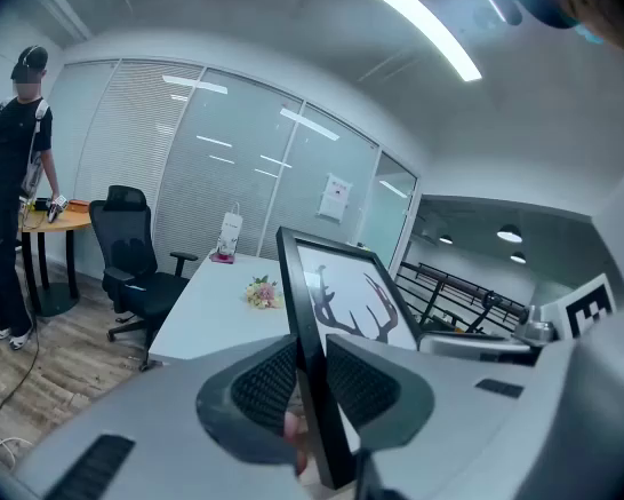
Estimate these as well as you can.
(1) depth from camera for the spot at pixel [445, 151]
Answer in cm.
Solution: About 213.5 cm.
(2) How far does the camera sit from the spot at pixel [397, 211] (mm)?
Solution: Looks like 2343 mm.
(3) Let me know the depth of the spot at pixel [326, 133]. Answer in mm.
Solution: 1681 mm, roughly.
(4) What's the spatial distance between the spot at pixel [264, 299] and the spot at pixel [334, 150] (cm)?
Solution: approx 177.7 cm
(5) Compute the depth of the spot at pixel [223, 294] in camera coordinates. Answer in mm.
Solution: I'd say 636 mm.
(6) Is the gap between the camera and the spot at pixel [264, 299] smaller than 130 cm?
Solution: yes
